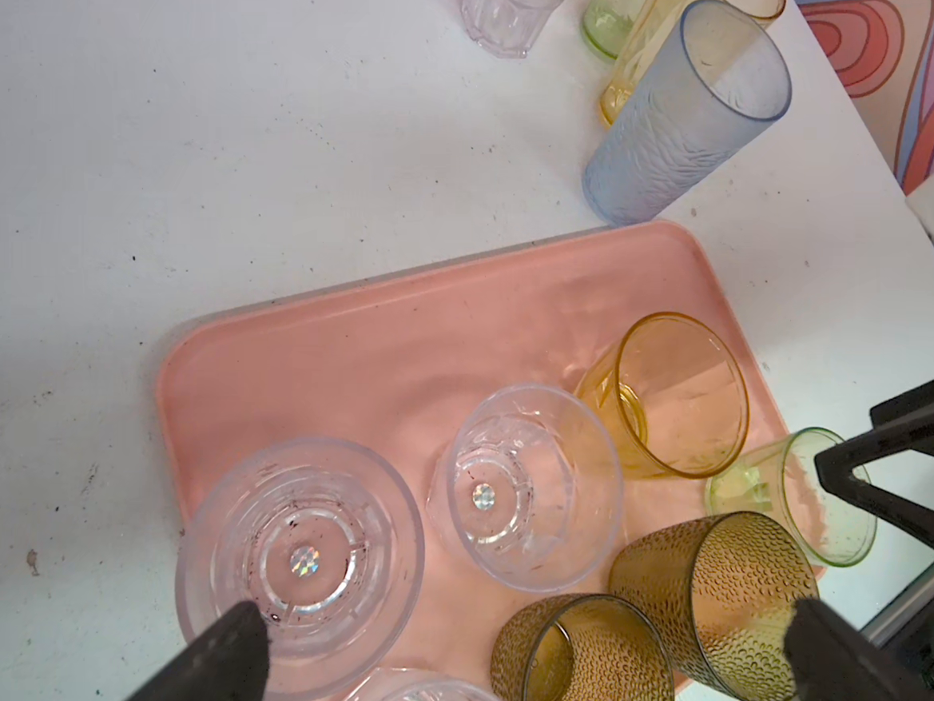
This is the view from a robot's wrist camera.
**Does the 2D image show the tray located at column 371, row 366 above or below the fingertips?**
In the 2D image, the tray located at column 371, row 366 is above the fingertips.

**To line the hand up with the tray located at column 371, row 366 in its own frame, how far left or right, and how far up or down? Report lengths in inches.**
To center the tray located at column 371, row 366 on the tool axis, the gripper moves 3.5 inches left and 2.8 inches down.

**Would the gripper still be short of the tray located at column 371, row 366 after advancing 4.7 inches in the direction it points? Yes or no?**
yes

